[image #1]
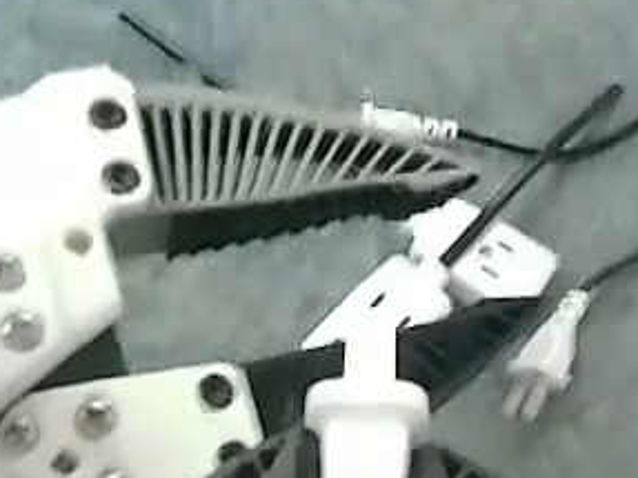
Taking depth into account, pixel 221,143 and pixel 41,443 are six centimetres apart.
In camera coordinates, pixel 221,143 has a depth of eighteen centimetres.
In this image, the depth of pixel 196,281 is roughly thirty-seven centimetres.
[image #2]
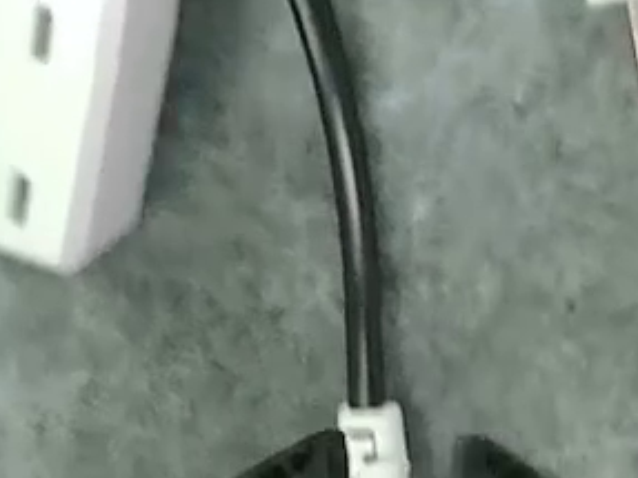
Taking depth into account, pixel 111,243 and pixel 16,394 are three centimetres apart.
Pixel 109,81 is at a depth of thirteen centimetres.
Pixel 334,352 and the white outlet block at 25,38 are six centimetres apart.
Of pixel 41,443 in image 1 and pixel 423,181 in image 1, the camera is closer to pixel 41,443 in image 1.
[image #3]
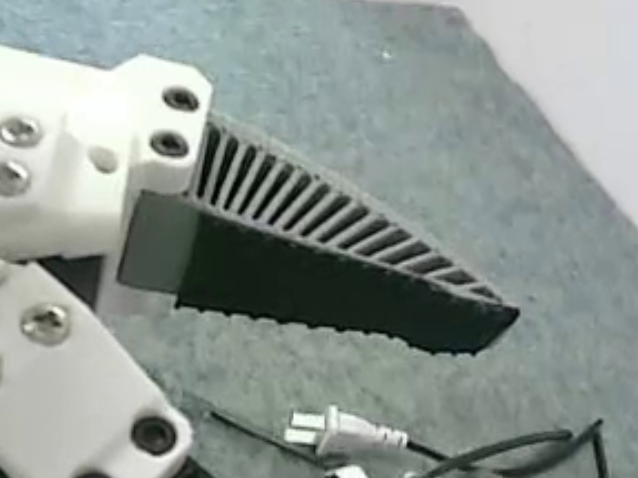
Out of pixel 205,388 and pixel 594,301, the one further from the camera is pixel 594,301.
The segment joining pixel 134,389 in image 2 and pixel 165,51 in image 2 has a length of five centimetres.
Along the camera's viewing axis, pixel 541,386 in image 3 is fifty-two centimetres out.
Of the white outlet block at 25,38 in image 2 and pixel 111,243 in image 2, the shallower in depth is the white outlet block at 25,38 in image 2.
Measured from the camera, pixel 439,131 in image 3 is sixty-six centimetres away.
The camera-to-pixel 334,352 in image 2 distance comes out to fifteen centimetres.
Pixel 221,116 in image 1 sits eighteen centimetres from the camera.
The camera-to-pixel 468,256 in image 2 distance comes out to fifteen centimetres.
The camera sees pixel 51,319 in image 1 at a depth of fifteen centimetres.
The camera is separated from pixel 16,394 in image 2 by seventeen centimetres.
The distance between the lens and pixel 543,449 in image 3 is forty-nine centimetres.
